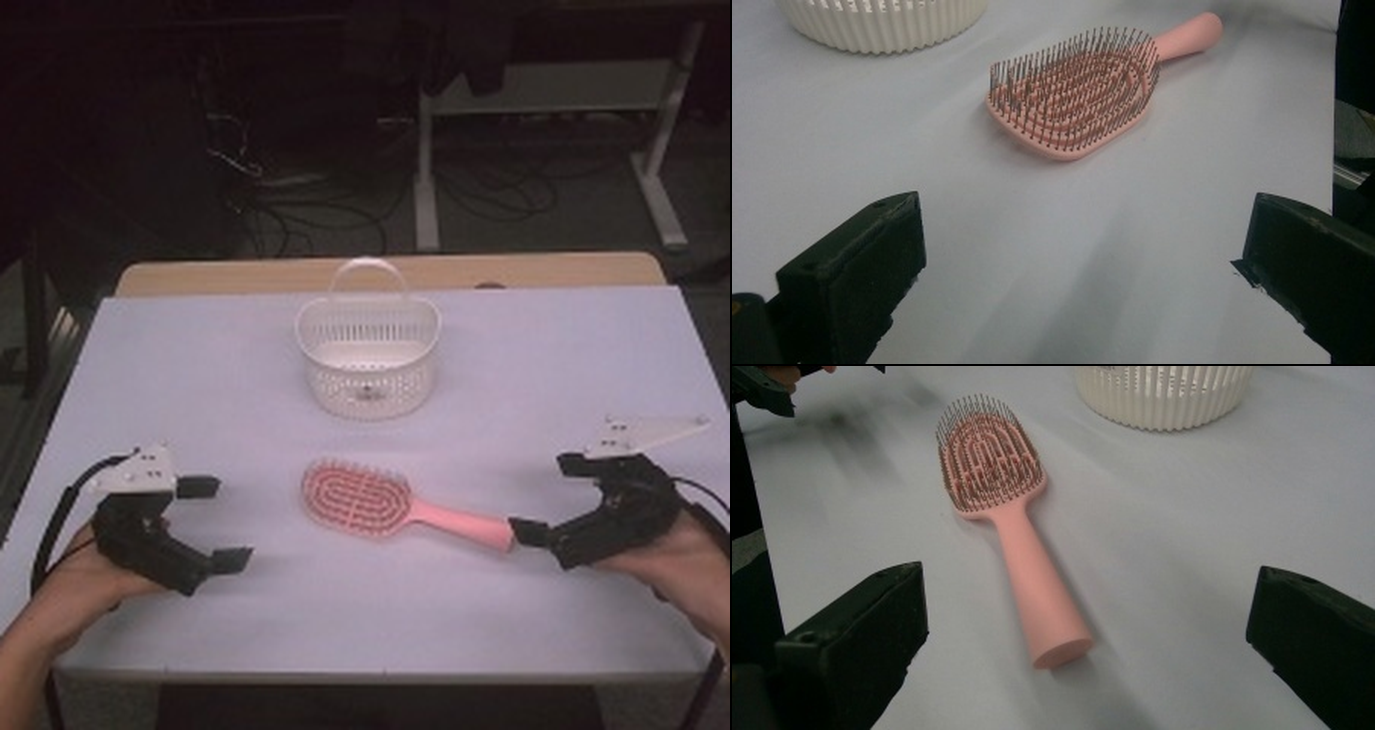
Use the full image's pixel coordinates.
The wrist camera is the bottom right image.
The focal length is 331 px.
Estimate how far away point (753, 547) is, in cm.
118.4
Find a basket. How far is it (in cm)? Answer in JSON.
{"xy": [1164, 392], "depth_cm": 23.0}
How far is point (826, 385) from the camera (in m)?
0.421
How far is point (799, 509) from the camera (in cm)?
27.6
